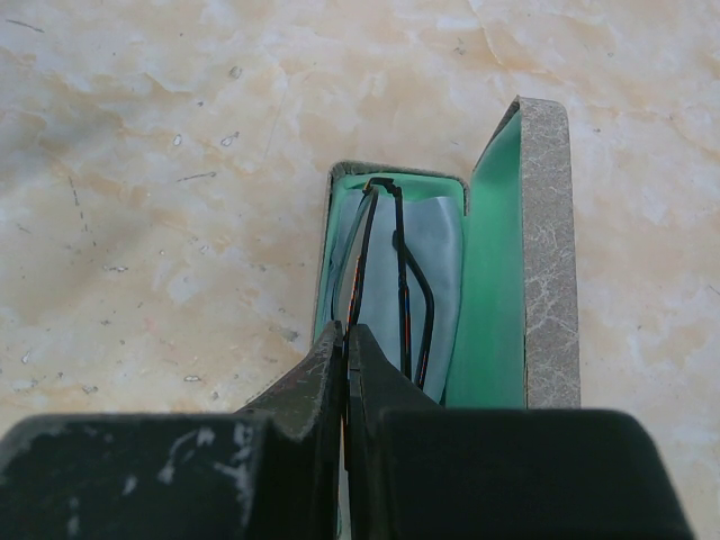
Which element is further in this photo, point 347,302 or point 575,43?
point 575,43

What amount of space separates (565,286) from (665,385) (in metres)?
0.131

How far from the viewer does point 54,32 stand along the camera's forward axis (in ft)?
0.732

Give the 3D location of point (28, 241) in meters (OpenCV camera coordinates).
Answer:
(-0.152, -0.015, 0.199)

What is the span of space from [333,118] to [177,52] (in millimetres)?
89

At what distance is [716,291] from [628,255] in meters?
0.049

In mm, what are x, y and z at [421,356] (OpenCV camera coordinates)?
(25, 34, 181)

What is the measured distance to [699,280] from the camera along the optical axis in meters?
0.224

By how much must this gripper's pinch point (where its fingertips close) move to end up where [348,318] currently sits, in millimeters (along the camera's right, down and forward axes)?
(-1, -1, 35)

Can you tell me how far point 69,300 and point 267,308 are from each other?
8.8 cm

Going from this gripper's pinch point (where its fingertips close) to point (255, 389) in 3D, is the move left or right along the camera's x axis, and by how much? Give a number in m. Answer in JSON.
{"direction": "left", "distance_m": 0.042}

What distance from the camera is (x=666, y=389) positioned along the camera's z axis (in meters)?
0.210

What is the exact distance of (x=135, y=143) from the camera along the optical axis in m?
0.214

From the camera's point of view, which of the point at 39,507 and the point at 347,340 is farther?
the point at 347,340

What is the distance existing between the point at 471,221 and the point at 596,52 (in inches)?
5.74

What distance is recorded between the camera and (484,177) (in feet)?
0.608

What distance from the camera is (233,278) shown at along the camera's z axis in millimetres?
204

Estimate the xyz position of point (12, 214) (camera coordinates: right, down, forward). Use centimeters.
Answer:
(-16.0, -2.7, 20.1)

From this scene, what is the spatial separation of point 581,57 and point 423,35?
0.091 meters

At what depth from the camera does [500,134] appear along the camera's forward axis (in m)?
0.164

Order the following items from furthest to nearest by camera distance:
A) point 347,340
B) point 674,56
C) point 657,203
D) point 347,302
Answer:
point 674,56
point 657,203
point 347,302
point 347,340

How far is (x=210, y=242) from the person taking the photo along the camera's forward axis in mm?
207

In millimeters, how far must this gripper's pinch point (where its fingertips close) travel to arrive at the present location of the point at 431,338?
47

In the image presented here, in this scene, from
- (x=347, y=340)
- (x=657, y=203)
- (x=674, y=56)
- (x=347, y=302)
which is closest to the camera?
(x=347, y=340)

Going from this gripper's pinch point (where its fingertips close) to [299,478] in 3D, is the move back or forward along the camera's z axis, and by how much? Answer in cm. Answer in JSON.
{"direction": "back", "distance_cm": 10.4}

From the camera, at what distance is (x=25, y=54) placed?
8.62 inches

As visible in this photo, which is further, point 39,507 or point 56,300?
point 56,300
